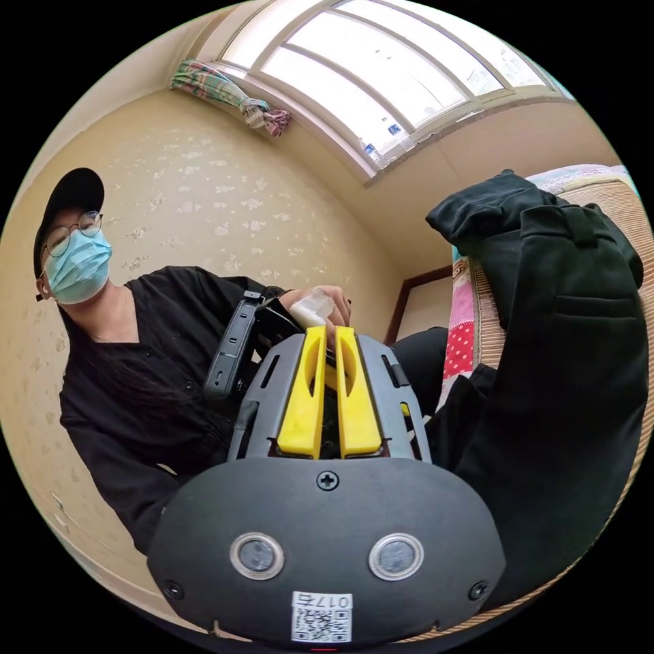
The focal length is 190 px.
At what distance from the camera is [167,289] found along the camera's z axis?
1.050 ft

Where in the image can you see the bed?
(630, 204)

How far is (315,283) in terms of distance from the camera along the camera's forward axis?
1.11 meters

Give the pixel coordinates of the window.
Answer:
(382, 74)

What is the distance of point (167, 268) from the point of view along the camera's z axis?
0.33m

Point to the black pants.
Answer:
[565, 382]
